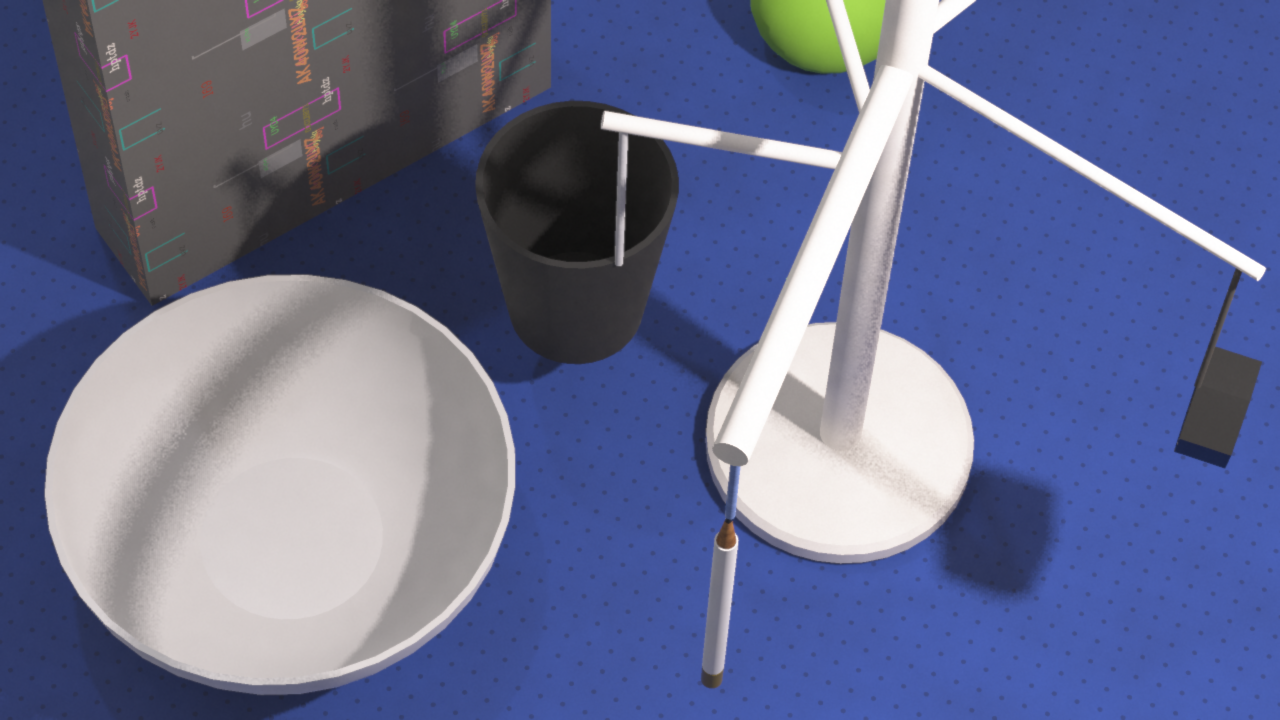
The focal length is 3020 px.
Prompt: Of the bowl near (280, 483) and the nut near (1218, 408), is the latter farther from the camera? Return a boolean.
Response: false

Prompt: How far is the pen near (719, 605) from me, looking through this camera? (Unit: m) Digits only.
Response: 1.12

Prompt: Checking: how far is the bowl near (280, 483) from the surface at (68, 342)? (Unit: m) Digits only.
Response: 0.13

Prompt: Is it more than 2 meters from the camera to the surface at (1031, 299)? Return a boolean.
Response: false

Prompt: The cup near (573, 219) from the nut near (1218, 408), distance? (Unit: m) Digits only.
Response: 0.33

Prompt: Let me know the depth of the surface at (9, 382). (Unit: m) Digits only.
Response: 1.36

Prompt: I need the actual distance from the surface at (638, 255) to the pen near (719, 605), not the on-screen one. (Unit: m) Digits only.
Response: 0.18

